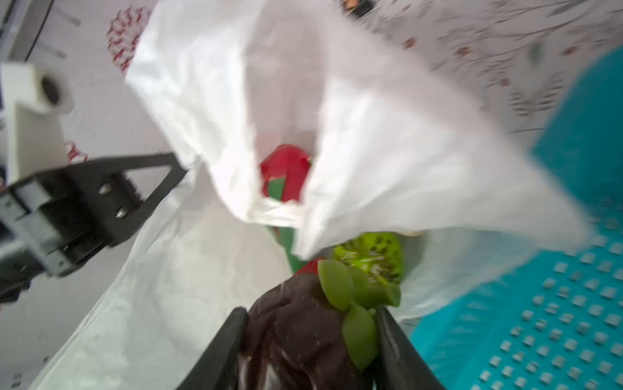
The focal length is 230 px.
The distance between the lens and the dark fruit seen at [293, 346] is 77 millimetres.
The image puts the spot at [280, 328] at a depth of 80 millimetres.
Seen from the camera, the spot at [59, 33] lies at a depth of 460 millimetres.
